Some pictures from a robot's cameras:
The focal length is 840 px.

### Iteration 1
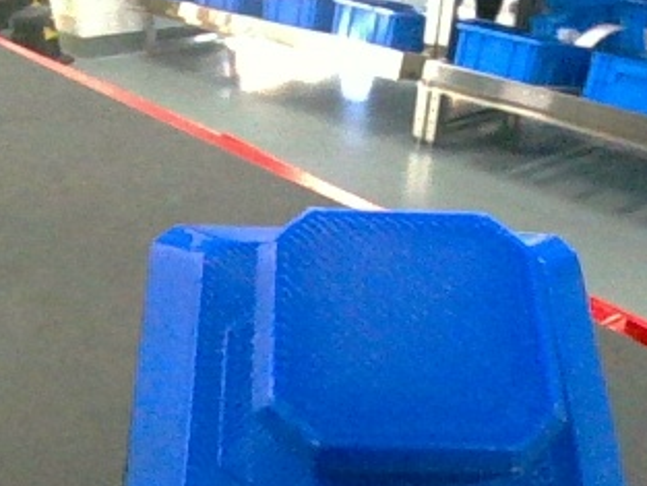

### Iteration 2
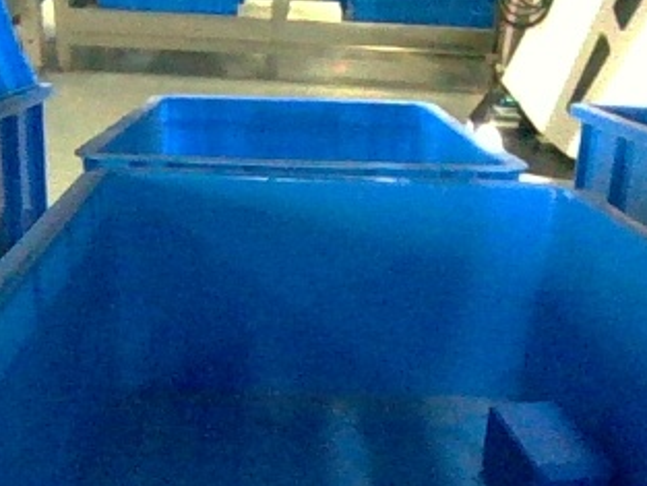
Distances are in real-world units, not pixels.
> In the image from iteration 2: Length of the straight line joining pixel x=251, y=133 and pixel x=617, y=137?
A straight line from pixel x=251, y=133 to pixel x=617, y=137 would be 39.0 cm long.
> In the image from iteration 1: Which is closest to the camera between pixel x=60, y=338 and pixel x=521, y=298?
Pixel x=60, y=338 and pixel x=521, y=298 differ in depth, and the closer of them is pixel x=521, y=298.
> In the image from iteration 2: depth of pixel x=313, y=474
From the lens, pixel x=313, y=474 is about 48.6 cm away.
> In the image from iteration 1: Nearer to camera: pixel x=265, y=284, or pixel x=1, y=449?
From the camera's viewpoint, the closer of pixel x=265, y=284 and pixel x=1, y=449 is pixel x=265, y=284.
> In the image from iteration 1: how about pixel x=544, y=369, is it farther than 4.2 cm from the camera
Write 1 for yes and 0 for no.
1
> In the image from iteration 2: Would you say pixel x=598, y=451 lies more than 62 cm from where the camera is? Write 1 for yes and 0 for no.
0
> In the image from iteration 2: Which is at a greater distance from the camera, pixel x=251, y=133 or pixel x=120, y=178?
Given pixel x=251, y=133 and pixel x=120, y=178, the farther one from the lens is pixel x=251, y=133.
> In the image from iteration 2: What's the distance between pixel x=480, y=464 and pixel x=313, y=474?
Measured point to point, pixel x=480, y=464 and pixel x=313, y=474 are 10.4 cm apart.
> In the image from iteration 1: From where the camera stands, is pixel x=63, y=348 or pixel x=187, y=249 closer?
Checking pixel x=63, y=348 against pixel x=187, y=249, the one with less depth is pixel x=187, y=249.
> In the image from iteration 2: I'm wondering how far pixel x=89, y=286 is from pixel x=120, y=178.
The distance separating pixel x=120, y=178 and pixel x=89, y=286 is roughly 9.4 cm.
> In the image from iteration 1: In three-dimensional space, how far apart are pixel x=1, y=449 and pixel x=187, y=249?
From pixel x=1, y=449 to pixel x=187, y=249 it is 38.5 cm.
